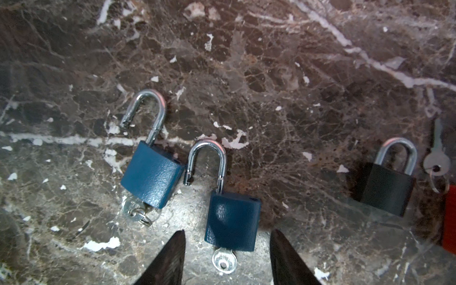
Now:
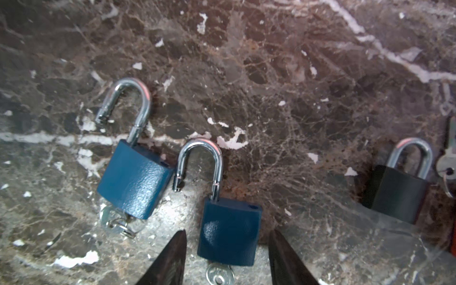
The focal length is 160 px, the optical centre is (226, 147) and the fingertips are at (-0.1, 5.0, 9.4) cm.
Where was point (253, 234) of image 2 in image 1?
[253, 223]
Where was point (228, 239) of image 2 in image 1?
[231, 227]
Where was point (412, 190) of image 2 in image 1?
[400, 185]
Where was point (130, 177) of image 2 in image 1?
[148, 172]
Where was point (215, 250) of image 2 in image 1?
[220, 237]
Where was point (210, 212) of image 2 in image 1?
[216, 204]
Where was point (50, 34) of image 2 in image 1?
[85, 55]
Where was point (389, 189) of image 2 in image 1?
[378, 185]
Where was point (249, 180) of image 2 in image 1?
[250, 176]
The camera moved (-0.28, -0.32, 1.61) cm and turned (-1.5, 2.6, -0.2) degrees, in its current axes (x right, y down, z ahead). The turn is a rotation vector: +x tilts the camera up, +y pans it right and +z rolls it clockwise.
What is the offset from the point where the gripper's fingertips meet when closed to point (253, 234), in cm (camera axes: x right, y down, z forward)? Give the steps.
Match in image 1: (253, 223)
Lens distortion: small
Corrected for the turn = (253, 223) rotated by (1.5, -2.6, 0.2) degrees = (245, 218)
Shift in y = 218 − 234 = -16 px
Pixels from centre = 218 − 147 = 71 px
Depth = (focal length × move down − pixels from centre × move ahead) ÷ shift = (160 × (-0.32) − 71 × 1.61) ÷ (-16) = (-51.2 − 114.31) ÷ (-16) = -165.51 ÷ (-16) = 10.3 cm
Right of the camera ≈ 1.7 cm
Down from the camera ≈ 5.3 cm
Offset = (right, down, depth) − fingertips = (1.7, 5.3, 10.3) − (-0.1, 5.0, 9.4) = (1.8, 0.3, 0.9) cm
Would closing now pinch that exact spot? maybe
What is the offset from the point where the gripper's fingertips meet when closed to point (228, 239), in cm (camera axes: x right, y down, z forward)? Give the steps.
Match in image 1: (231, 227)
Lens distortion: small
Corrected for the turn = (231, 227) rotated by (1.5, -2.6, 0.2) degrees = (223, 222)
Shift in y = 222 − 239 = -17 px
Pixels from centre = 222 − 147 = 75 px
Depth = (focal length × move down − pixels from centre × move ahead) ÷ shift = (160 × (-0.32) − 75 × 1.61) ÷ (-17) = (-51.2 − 120.75) ÷ (-17) = -171.95 ÷ (-17) = 10.1 cm
Right of the camera ≈ 0.2 cm
Down from the camera ≈ 5.4 cm
Offset = (right, down, depth) − fingertips = (0.2, 5.4, 10.1) − (-0.1, 5.0, 9.4) = (0.3, 0.4, 0.7) cm
Would closing now pinch that exact spot? yes
